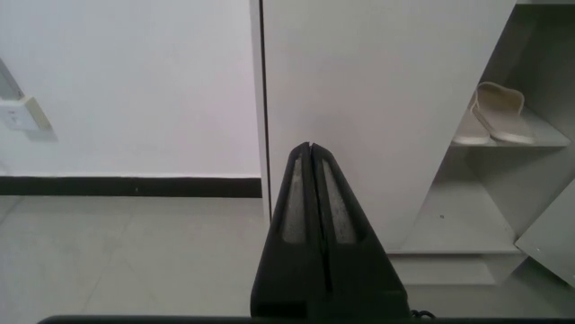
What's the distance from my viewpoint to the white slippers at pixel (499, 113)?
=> Approximately 444 mm.
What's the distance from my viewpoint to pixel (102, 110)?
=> Approximately 590 mm.
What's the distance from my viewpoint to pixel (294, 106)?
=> Approximately 306 mm.
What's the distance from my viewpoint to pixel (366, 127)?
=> Approximately 327 mm.
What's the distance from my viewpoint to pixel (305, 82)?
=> Approximately 289 mm.
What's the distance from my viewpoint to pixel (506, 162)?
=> Approximately 537 mm.
